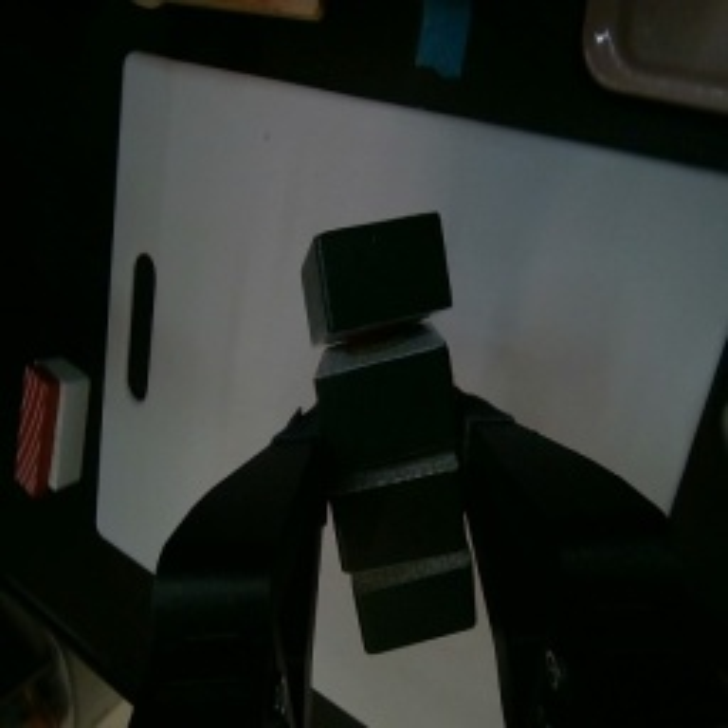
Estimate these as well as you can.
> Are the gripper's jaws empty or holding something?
Holding dark blocks
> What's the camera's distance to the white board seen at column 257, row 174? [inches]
10.8 inches
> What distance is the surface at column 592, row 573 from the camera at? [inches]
2.8 inches
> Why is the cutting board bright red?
The cutting board isn't red; it's white or light grey.
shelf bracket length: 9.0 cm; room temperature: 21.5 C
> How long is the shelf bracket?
The shelf bracket is 9.0 cm long.
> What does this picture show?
A black gripper holds a stack of dark blocks above a white cutting board on a dark surface, with a red and white object to the left.
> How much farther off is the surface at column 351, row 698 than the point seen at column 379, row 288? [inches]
6.8 inches
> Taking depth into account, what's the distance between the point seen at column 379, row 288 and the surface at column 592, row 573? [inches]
2.5 inches
